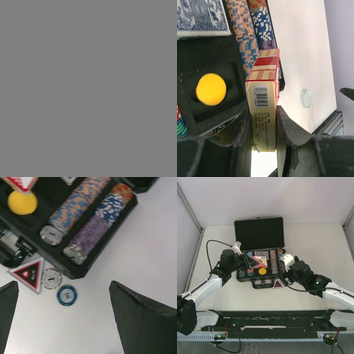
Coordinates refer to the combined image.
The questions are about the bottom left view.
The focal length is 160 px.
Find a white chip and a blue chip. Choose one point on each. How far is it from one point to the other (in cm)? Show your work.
White chip: at (51, 278), depth ≈ 30.7 cm
Blue chip: at (67, 295), depth ≈ 30.8 cm
Offset across the image ≈ 4.4 cm
Depth offset = 30.8 - 30.7 = 0.1 cm
Total distance = sqrt(offset across the image^2 + depth offset^2) = sqrt(4.4^2 + 0.1^2) = 4.4 cm
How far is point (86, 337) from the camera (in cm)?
30.5
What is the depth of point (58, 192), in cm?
28.1
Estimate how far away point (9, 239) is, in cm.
30.3
